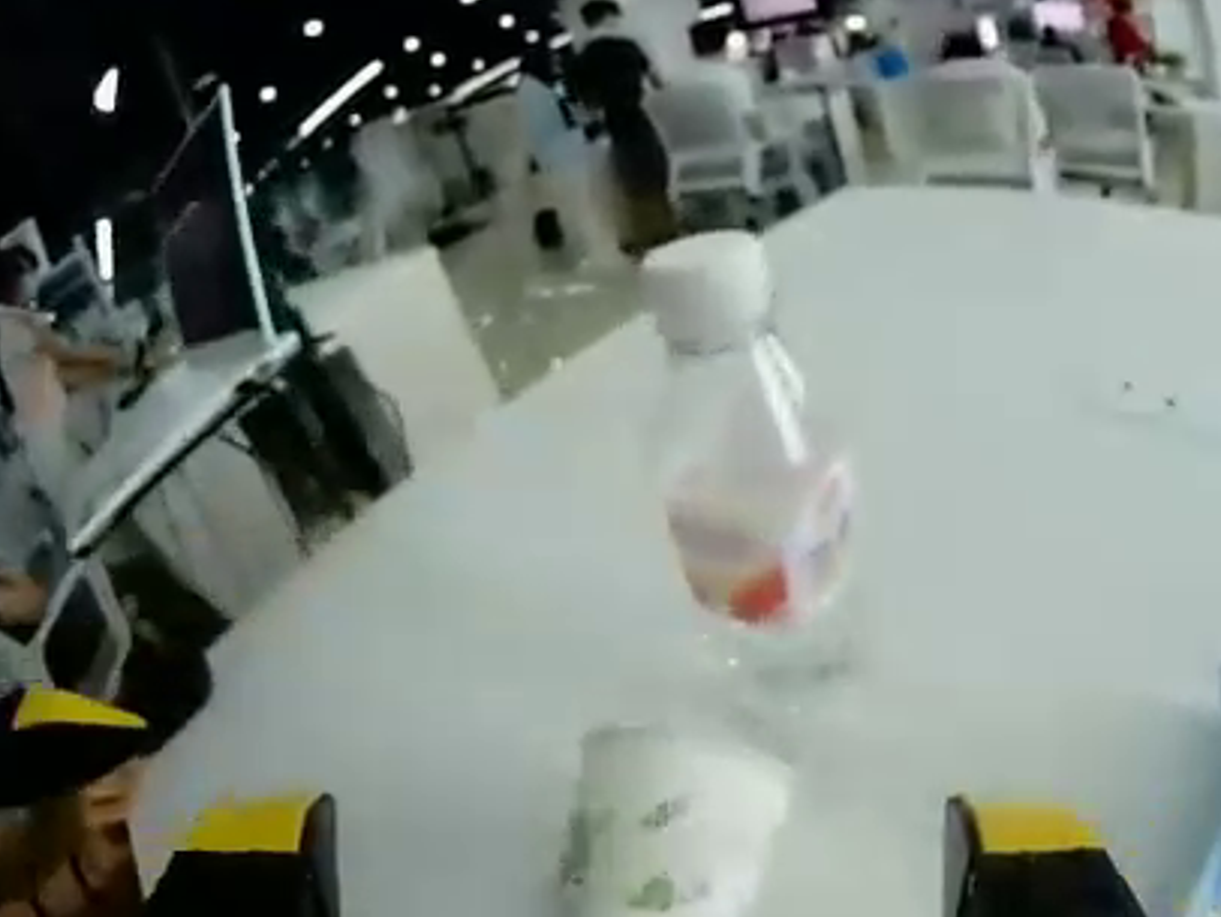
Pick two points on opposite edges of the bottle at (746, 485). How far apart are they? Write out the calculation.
Physical size ≈ 5.5 cm
Endpoints: (666, 501), (852, 466)
Size in pixels = √((852 - 666)² + (501 - 466)²) = 189 px
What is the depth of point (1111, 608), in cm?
21.9
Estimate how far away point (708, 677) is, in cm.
26.8
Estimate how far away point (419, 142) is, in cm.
404.1
